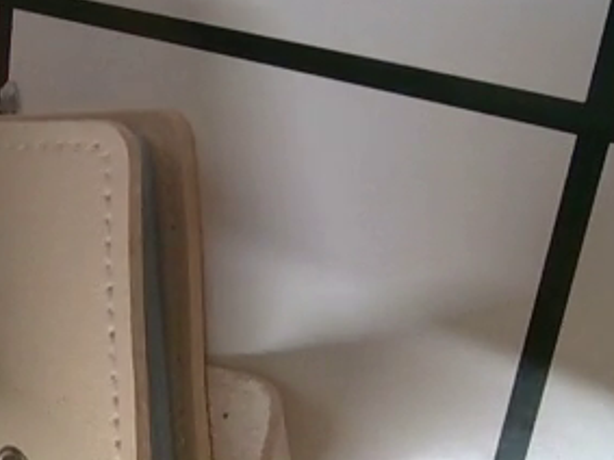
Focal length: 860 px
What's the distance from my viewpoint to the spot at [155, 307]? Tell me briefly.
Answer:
Close to 119 millimeters.
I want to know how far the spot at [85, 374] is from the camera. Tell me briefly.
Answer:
Roughly 118 millimeters from the viewpoint.
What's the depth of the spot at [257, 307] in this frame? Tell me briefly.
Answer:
Roughly 132 millimeters.
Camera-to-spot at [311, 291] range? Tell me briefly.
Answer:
127 millimeters or so.
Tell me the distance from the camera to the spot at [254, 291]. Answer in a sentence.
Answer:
I'd estimate 131 millimeters.
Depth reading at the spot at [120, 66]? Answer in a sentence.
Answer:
The spot at [120, 66] sits about 136 millimeters away.
